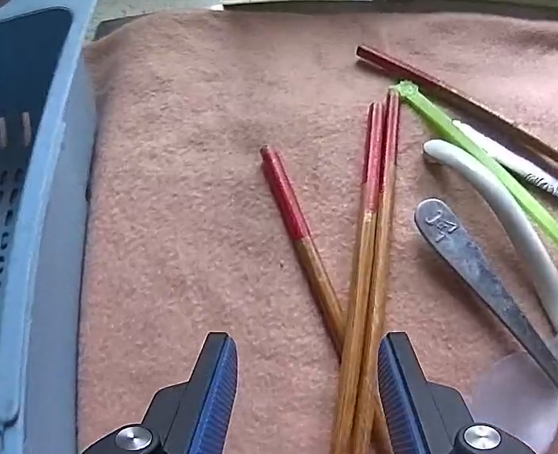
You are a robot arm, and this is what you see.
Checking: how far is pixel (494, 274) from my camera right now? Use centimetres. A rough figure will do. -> ~17 cm.
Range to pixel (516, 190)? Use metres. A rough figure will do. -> ~0.19 m.
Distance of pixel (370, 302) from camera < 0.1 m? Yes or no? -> No.
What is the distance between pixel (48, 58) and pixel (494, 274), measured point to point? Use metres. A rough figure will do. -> ~0.23 m.
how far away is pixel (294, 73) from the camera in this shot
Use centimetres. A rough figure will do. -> ~24 cm.
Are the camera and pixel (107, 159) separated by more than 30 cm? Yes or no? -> No.
